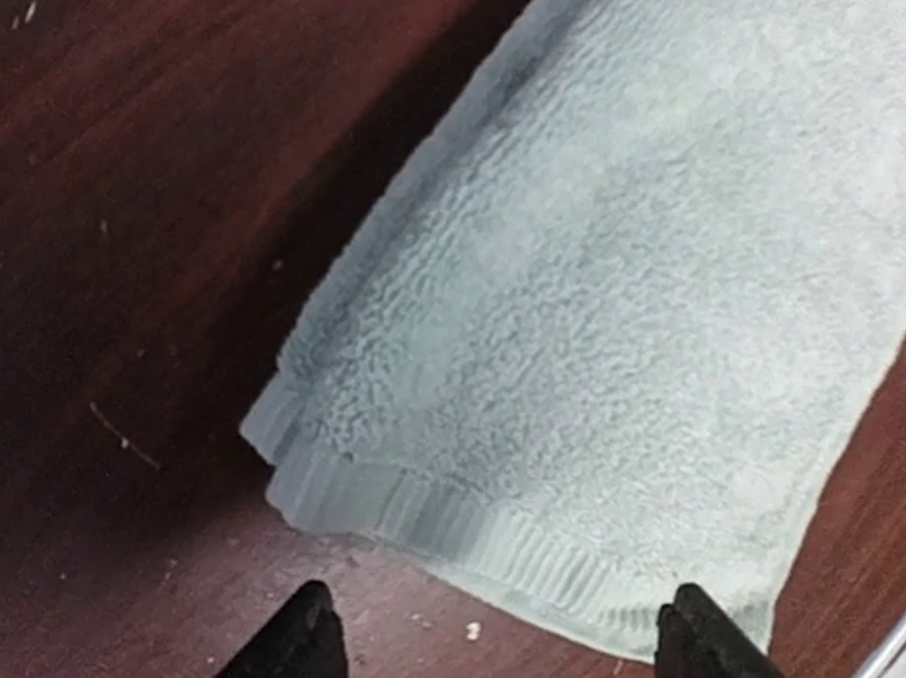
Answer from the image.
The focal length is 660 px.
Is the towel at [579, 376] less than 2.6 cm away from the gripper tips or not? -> No
